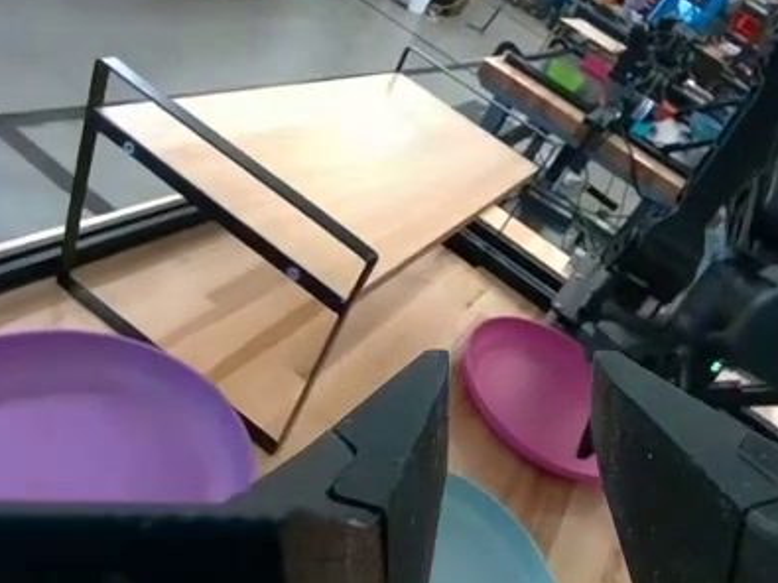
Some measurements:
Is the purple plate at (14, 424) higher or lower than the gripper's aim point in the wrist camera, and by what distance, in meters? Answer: down: 0.148 m
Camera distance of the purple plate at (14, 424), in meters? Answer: 0.355 m
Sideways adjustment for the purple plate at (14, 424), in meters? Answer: left: 0.268 m
